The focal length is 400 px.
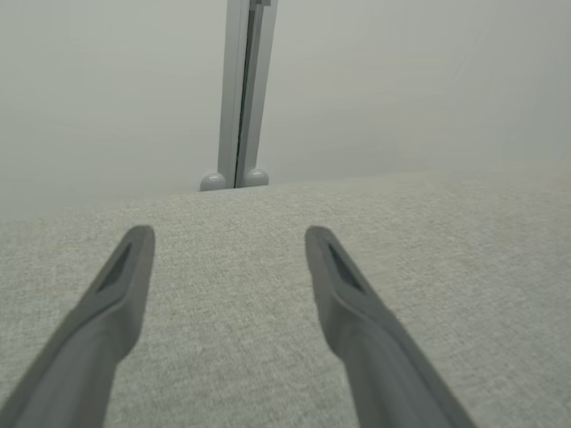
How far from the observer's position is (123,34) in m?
0.437

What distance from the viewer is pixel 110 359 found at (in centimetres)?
7.0

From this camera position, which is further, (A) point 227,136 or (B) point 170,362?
(A) point 227,136

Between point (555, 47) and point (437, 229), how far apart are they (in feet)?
2.281

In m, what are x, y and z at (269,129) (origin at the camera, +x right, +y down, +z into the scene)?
(-0.024, -0.127, 0.587)

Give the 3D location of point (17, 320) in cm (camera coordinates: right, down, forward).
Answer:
(-10.7, 4.3, 14.6)

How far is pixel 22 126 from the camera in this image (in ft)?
1.430

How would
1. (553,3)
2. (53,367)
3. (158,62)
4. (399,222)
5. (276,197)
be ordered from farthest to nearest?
(553,3) > (158,62) > (276,197) > (399,222) > (53,367)

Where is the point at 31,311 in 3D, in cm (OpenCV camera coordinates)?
(-10.5, 4.0, 15.1)

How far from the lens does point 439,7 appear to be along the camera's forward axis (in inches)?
23.63

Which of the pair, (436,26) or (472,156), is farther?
(472,156)

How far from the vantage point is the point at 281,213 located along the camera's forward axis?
0.260 m

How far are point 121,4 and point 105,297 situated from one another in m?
0.454

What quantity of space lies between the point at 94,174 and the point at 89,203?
4.3cm

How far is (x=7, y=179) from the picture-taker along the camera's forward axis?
458 millimetres

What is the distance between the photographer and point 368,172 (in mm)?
712

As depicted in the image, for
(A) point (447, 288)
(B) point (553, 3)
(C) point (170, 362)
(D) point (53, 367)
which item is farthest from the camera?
(B) point (553, 3)

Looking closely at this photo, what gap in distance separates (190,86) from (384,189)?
0.311m

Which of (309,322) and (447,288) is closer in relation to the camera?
(309,322)

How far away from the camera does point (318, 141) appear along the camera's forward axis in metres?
0.633

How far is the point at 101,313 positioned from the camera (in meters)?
0.070

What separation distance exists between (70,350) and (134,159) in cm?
49.2

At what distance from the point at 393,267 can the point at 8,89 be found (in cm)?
45.6
